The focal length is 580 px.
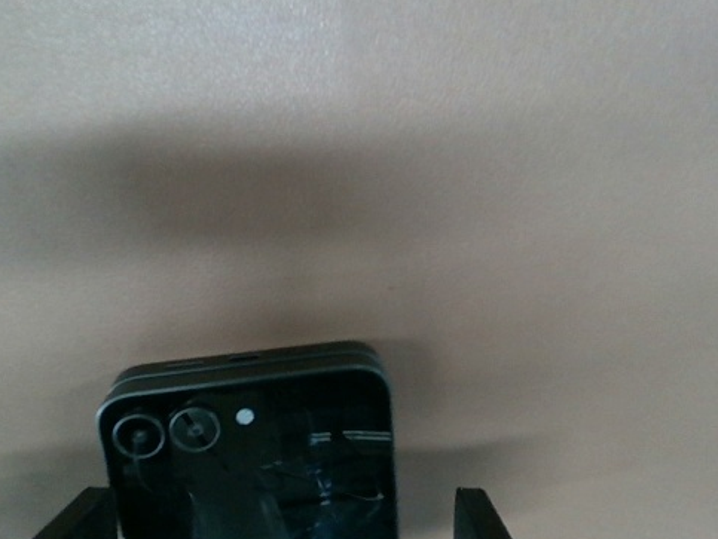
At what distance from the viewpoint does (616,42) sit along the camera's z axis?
141mm

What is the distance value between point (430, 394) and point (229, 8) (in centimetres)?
10.9

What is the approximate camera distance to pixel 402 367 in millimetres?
156

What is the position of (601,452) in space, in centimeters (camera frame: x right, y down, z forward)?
(7.3, 5.5, 17.6)

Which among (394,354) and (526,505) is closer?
(394,354)

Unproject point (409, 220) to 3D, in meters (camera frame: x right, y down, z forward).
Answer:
(0.012, -0.012, 0.145)

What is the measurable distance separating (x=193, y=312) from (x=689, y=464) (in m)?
0.158

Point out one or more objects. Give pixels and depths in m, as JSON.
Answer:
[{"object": "phone", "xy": [259, 490], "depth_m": 0.143}]

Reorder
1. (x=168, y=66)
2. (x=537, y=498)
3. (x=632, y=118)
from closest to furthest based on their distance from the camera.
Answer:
(x=168, y=66) → (x=632, y=118) → (x=537, y=498)

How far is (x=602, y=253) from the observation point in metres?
0.157

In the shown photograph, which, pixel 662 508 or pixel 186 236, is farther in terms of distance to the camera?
pixel 662 508

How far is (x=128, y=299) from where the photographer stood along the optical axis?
0.137 meters

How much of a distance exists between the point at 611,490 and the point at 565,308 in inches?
2.61

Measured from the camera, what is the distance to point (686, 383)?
175mm

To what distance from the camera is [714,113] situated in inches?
5.96

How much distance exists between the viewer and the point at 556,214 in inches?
5.96

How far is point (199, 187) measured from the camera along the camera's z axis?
13.3 cm

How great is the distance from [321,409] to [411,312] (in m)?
0.034
